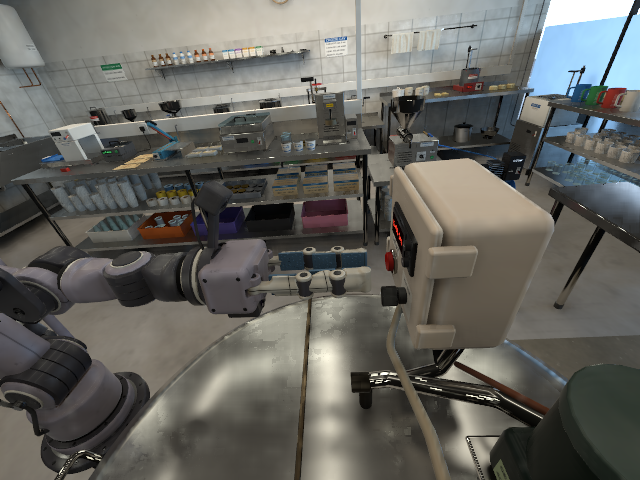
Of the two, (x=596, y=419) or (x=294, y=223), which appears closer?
(x=596, y=419)

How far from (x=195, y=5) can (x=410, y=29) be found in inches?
108.34

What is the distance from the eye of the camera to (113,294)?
303 mm

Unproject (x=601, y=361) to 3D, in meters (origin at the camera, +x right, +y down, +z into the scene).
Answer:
(1.431, 0.617, 1.393)

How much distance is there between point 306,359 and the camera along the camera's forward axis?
39.8cm

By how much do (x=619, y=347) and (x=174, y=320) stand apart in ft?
8.609

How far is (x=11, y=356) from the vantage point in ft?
1.268

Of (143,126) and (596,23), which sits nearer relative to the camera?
(143,126)

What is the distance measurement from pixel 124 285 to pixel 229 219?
2.543 meters

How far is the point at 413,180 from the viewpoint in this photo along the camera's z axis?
29.0 centimetres

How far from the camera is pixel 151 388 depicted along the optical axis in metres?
1.500

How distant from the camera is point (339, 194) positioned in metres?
2.164

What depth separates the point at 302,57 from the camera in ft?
11.891

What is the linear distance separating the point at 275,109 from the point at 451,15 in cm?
288.0

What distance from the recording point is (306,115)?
2.371m

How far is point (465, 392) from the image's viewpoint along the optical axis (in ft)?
0.858

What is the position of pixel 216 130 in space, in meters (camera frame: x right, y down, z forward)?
(-0.941, -0.996, 2.491)

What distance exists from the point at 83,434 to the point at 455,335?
0.604 meters

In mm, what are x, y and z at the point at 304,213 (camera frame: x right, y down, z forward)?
(-146, -249, 2573)

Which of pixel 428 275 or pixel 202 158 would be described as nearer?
pixel 428 275

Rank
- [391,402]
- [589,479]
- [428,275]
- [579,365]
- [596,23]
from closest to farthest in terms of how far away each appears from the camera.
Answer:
[589,479] < [428,275] < [391,402] < [579,365] < [596,23]

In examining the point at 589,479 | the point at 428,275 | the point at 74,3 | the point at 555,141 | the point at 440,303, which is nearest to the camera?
the point at 589,479

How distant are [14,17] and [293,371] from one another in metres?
5.458
